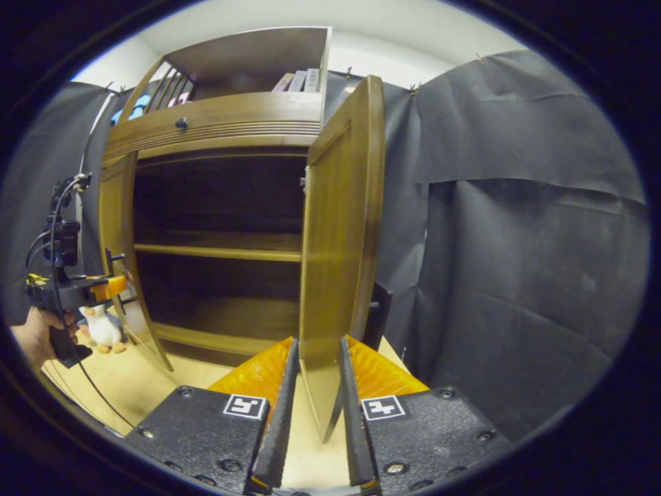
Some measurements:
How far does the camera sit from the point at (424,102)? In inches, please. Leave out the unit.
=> 33.8
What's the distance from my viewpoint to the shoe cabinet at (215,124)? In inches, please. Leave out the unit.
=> 12.1
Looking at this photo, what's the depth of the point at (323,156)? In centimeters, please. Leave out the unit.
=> 24.1
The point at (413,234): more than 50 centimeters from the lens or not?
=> Yes
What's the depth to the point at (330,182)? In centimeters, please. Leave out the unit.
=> 21.2
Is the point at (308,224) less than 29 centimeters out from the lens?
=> No
